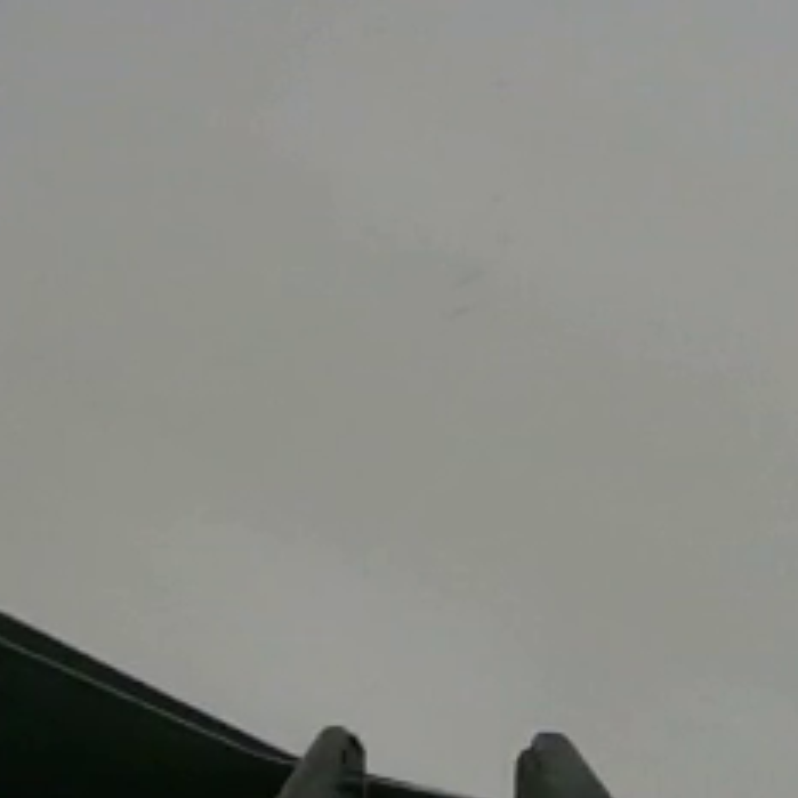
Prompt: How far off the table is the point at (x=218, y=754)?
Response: around 30.9 cm

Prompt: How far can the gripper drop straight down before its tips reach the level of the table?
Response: around 30.2 cm

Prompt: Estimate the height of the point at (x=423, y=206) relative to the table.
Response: around 0.0 cm

